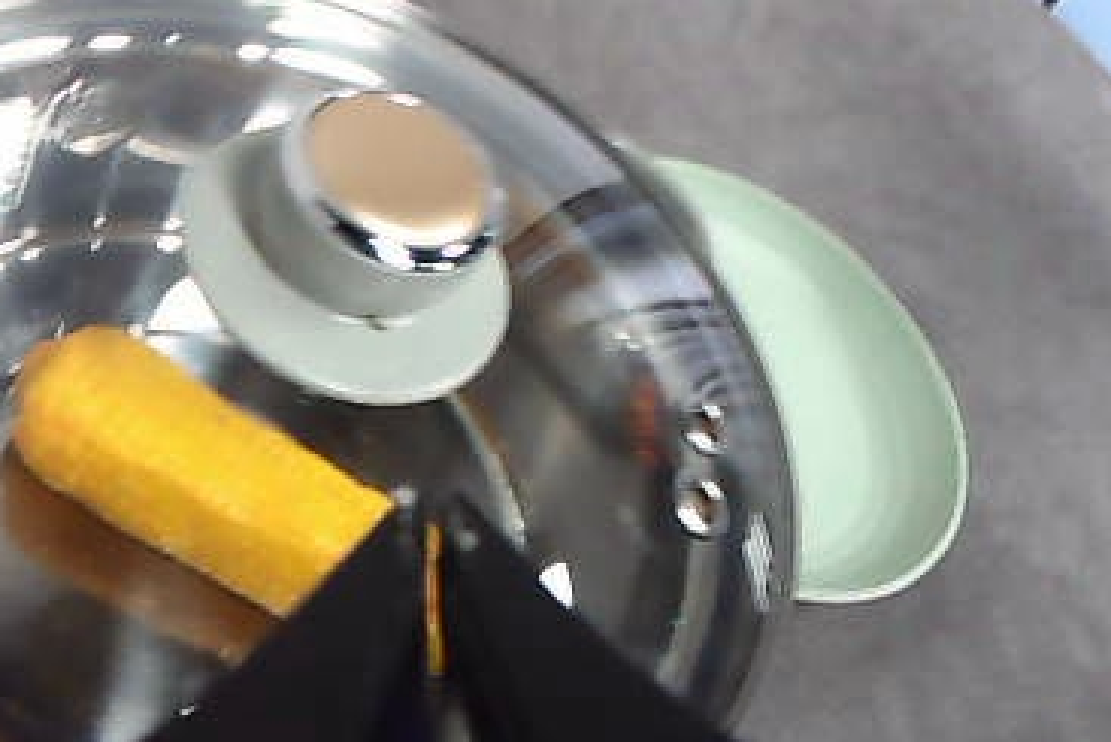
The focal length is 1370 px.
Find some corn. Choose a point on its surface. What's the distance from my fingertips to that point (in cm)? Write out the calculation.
Where the fingertips would meet: pixel (433, 539), depth ≈ 13.3 cm
Corn: pixel (119, 428), depth ≈ 33.1 cm
Ahead = object depth − fingertip depth = 33.1 − 13.3 = 19.8 cm
Right of the fingertips ≈ -7.6 cm
Down from the fingertips ≈ 1.3 cm
Distance = √(ahead² + right² + down²) = √(19.8² + (-7.6)² + 1.3²) = 21.2 cm
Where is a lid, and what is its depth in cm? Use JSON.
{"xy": [52, 140], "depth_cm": 34.6}
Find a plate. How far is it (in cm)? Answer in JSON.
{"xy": [879, 458], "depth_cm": 55.3}
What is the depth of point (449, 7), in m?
0.64
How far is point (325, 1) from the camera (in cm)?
37.8
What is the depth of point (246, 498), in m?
0.33
